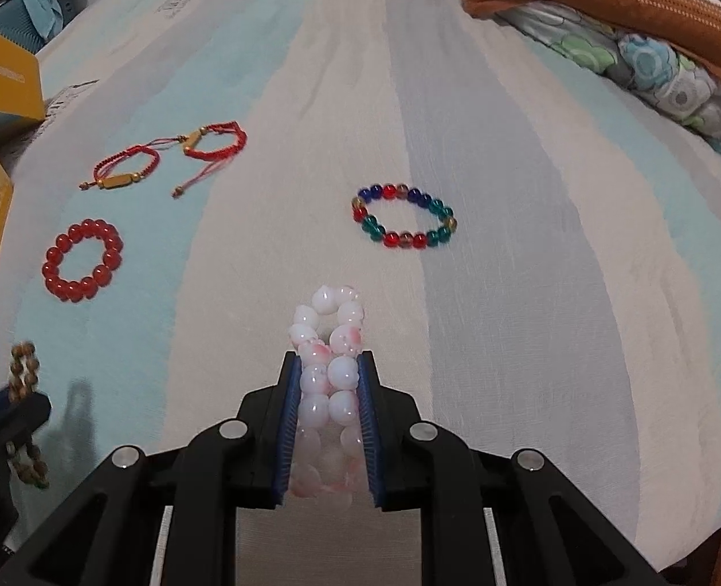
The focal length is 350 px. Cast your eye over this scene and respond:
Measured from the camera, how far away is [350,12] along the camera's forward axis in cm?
50.4

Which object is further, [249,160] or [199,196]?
[249,160]

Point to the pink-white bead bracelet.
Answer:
[329,357]

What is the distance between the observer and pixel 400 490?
65 millimetres

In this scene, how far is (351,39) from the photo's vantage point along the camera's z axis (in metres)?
0.430

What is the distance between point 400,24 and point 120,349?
63.1 centimetres

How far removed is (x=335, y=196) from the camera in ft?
0.800

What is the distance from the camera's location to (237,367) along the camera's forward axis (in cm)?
18.0

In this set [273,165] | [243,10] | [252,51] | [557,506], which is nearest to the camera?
[557,506]

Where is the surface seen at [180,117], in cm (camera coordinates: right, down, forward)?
(-18.4, -18.2, 29.8)

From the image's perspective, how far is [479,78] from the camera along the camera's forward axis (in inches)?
15.12

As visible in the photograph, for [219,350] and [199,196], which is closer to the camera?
[219,350]

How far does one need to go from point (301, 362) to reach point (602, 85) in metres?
0.734

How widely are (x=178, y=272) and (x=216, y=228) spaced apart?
0.041 m

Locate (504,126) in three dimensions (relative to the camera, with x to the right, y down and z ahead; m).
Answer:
(0.153, -0.170, 0.317)

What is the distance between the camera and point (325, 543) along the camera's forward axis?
14.0 cm

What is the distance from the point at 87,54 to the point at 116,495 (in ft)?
2.847

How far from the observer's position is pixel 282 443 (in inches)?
3.03
